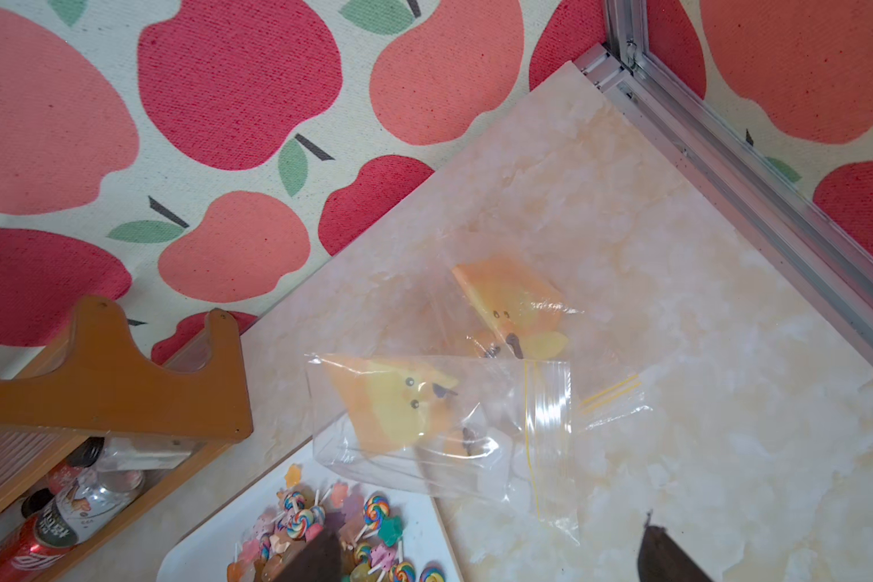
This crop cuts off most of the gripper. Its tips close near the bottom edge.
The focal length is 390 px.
the ziploc bag @ x=385, y=416 lateral displacement from the jaws: 82 millimeters to the left.
remaining stroke from the gripper tips to the ziploc bag @ x=385, y=416: 184 millimeters.
